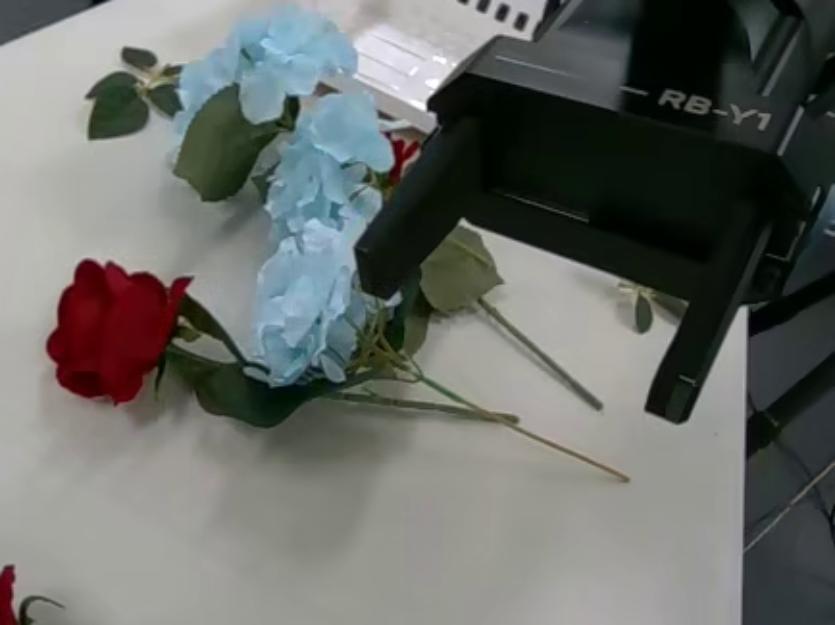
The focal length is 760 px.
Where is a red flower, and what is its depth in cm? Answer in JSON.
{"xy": [108, 329], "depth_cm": 41.4}
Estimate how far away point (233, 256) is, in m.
0.574
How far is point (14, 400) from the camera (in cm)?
43.6
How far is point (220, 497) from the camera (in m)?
0.432
